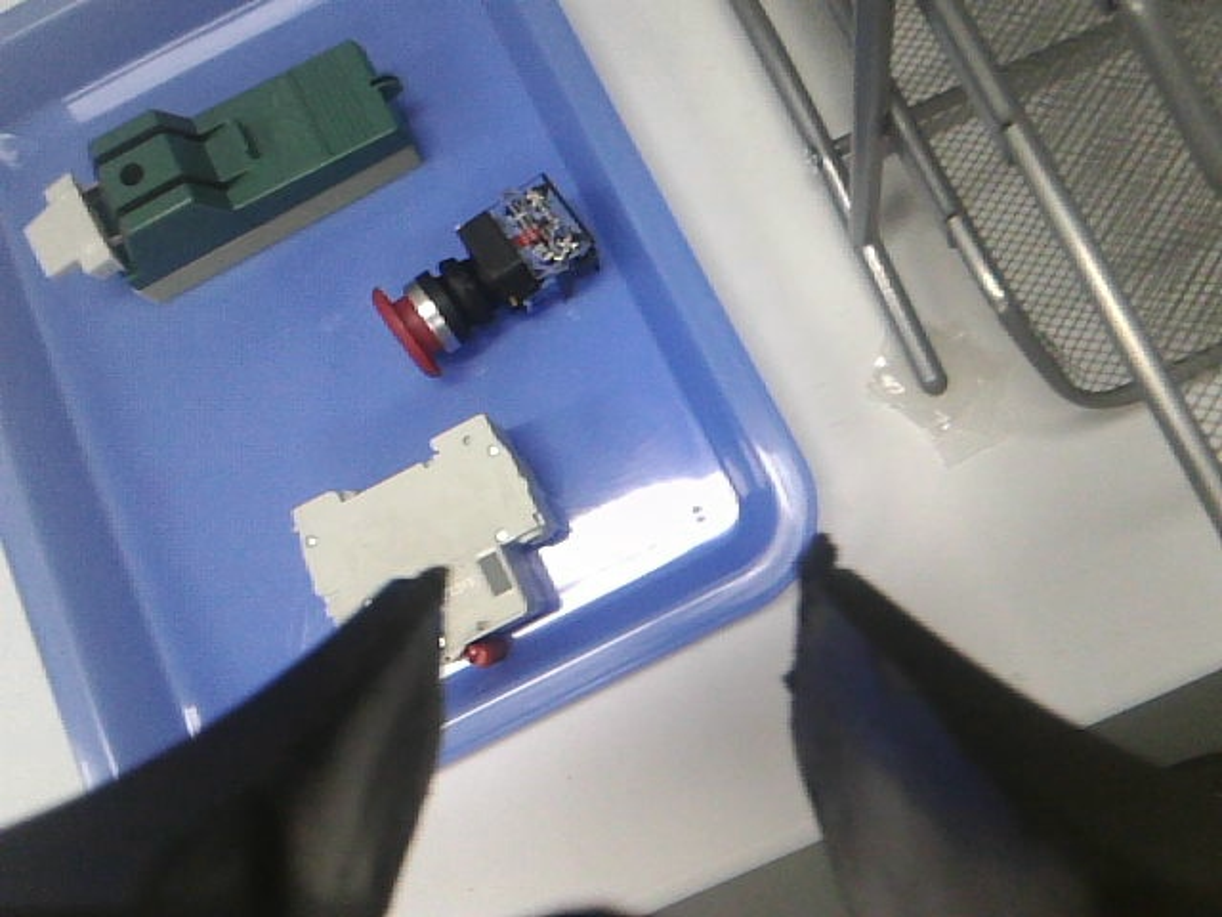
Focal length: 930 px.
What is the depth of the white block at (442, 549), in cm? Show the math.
Actual span ≈ 7.9 cm
Endpoints: (326, 609), (540, 500)
Apparent span = √((540 − 326)² + (609 − 500)²) = 240 px
Distance from the camera = focal length × actual span / apparent span = 930 × 7.9 / 240 = 30.6 cm
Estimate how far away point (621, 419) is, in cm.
34.1
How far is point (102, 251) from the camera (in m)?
0.330
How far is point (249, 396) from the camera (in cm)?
35.9
